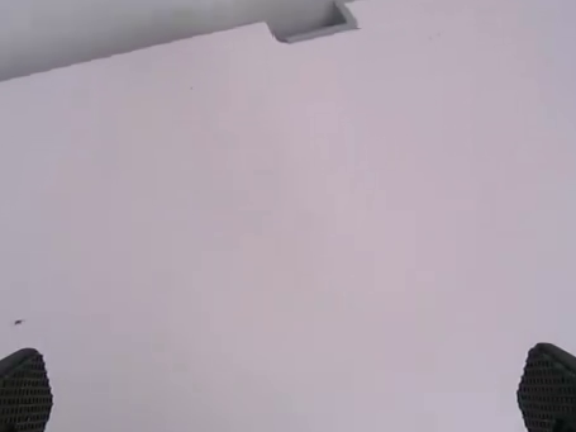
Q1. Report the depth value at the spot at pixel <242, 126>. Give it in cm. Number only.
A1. 31.8

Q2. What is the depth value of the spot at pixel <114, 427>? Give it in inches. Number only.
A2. 8.8

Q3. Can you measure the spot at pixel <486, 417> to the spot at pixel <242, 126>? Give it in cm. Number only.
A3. 21.2

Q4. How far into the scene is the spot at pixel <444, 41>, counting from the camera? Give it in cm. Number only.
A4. 36.7

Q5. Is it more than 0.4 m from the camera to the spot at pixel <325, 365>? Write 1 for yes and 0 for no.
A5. 0

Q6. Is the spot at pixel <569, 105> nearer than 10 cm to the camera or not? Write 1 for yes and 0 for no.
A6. 0

